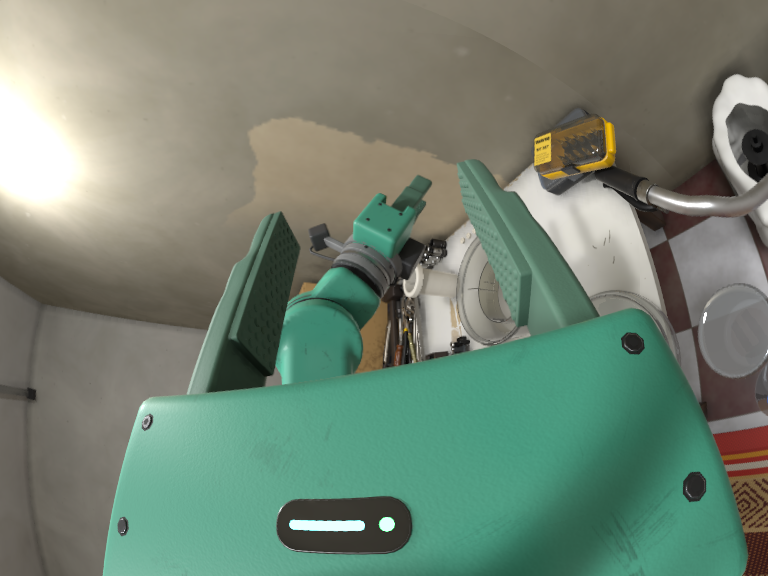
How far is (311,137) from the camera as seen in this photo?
0.488 metres

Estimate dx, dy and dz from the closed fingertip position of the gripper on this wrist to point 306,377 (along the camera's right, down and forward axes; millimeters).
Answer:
(-61, 115, 125)

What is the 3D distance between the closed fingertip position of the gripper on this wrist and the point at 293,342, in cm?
17.3

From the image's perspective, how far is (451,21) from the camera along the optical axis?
0.297m

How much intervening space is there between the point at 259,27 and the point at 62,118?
0.423 metres

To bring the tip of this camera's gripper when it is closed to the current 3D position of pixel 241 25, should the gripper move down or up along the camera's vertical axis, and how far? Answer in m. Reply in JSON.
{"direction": "up", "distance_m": 0.285}

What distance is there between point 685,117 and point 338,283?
2.227 ft

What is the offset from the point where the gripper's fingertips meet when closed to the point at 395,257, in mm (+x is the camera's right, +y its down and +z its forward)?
(17, 7, 194)

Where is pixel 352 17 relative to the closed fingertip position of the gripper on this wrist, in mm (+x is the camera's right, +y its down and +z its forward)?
(-32, -283, 152)

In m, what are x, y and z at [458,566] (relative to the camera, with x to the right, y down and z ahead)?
(0.009, 0.032, 0.028)

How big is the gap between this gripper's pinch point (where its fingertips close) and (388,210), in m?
0.186

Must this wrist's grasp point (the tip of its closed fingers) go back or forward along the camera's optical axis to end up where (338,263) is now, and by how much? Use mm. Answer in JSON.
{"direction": "forward", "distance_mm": 196}

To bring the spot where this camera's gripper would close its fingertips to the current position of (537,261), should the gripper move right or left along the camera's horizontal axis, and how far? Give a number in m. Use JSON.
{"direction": "right", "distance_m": 0.043}

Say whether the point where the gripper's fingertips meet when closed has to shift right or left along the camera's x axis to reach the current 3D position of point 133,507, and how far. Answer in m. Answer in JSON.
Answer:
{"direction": "left", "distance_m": 0.043}

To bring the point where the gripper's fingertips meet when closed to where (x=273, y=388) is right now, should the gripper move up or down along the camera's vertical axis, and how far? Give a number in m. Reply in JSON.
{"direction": "down", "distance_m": 0.057}

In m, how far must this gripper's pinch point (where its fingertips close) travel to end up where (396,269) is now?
0.200

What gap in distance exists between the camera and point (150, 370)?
61.45 inches

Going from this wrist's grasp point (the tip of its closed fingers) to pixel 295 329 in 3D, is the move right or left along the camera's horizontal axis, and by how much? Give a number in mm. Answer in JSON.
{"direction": "left", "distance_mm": 71}

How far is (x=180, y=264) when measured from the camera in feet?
3.007

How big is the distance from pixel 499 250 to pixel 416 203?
0.298m
